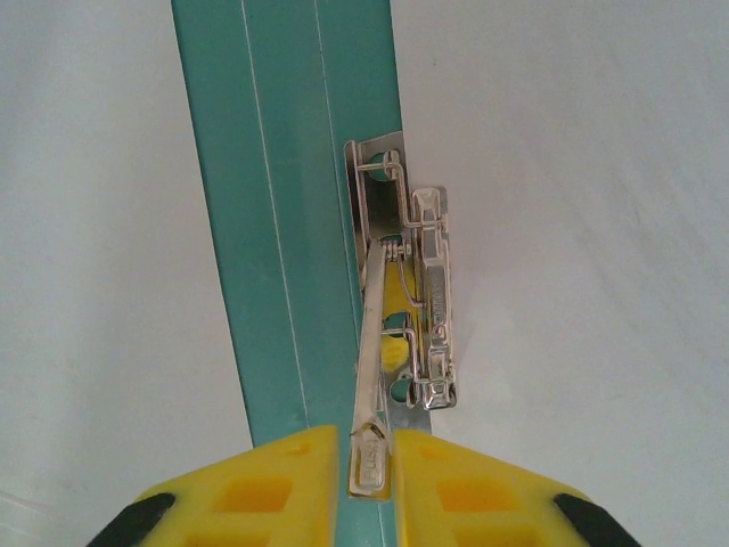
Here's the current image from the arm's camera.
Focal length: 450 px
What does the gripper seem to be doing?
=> It seems to be gripping or working the lever of a metal clip.
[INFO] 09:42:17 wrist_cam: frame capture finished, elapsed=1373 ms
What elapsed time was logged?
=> The logged elapsed time was 1373 ms.
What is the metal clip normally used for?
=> Holding papers together
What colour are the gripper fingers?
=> The gripper fingers are yellow.
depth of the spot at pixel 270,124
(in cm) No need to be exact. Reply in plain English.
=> The spot at pixel 270,124 sits about 13 cm away.
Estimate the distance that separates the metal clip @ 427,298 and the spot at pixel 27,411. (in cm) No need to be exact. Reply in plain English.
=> It comes to 13 cm.
